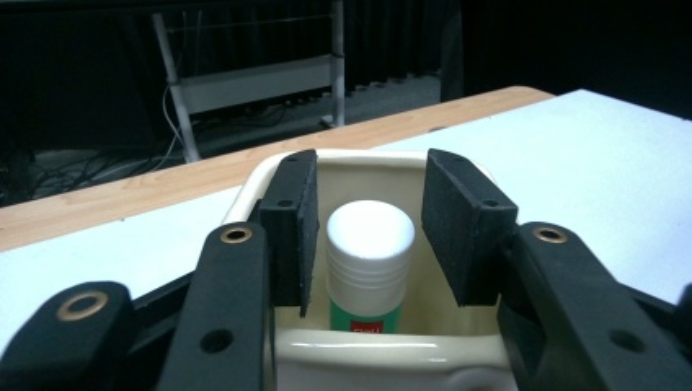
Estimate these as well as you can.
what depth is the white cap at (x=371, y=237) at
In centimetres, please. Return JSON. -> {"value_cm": 9.8}
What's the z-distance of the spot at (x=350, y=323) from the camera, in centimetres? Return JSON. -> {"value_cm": 10.4}
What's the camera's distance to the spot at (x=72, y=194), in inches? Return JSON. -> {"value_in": 13.1}
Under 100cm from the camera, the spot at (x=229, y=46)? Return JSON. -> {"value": false}
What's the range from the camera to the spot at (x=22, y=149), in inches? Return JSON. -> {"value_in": 64.7}
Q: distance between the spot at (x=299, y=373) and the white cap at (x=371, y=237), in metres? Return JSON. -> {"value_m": 0.040}
